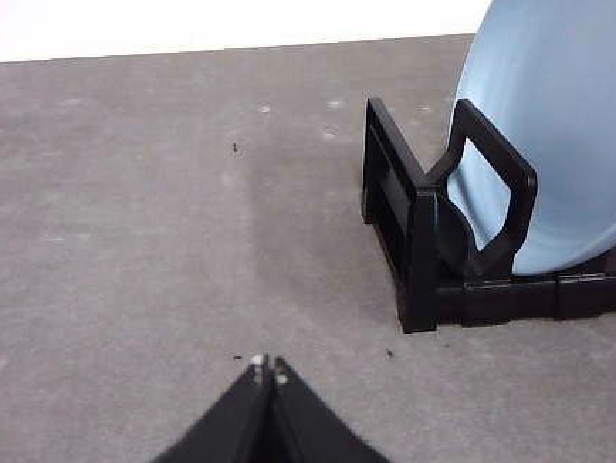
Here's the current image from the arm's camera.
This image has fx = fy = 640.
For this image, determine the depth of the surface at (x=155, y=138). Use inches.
I'd estimate 21.0 inches.
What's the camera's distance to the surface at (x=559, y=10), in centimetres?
37.8 centimetres.
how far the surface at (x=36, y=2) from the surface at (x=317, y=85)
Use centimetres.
Best guess: 33.5 centimetres.
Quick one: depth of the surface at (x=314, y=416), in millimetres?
The camera is 101 millimetres from the surface at (x=314, y=416).
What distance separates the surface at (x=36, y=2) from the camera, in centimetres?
The depth is 70.5 centimetres.
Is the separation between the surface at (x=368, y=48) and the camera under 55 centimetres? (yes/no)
no
